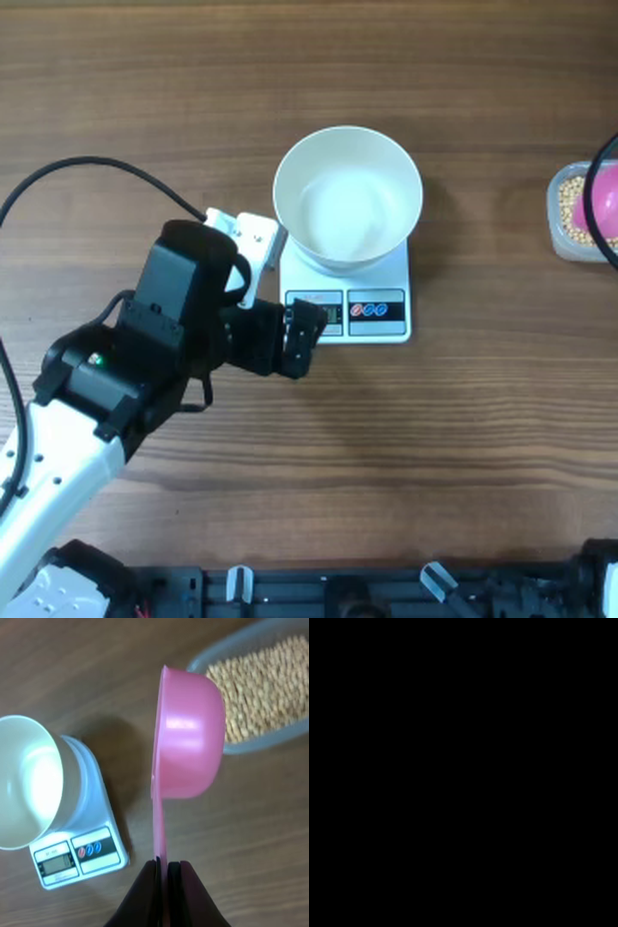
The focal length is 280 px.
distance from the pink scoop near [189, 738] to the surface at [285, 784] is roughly 10 inches
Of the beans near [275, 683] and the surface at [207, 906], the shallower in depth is the surface at [207, 906].
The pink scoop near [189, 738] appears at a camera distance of 5 inches.
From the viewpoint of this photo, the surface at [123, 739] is 16 inches away.
